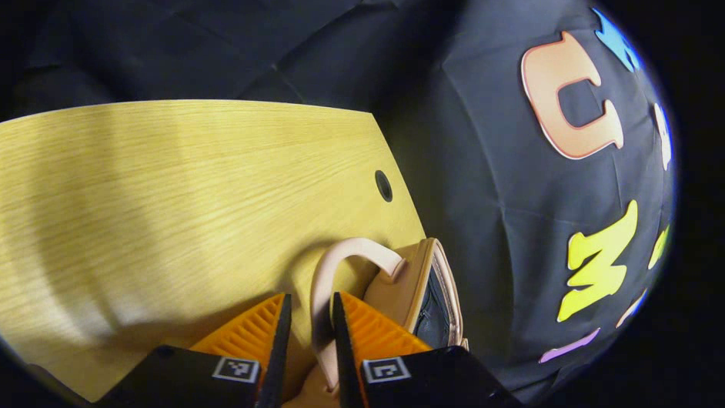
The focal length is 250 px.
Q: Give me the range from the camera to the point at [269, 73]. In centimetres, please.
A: approximately 46 centimetres
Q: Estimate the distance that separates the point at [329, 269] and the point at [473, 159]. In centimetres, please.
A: approximately 43 centimetres
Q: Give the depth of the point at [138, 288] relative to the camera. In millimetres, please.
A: approximately 69 millimetres
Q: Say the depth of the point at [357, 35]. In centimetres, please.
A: approximately 41 centimetres
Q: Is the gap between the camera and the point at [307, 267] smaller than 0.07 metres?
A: nope
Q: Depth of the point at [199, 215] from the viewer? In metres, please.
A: approximately 0.11 metres
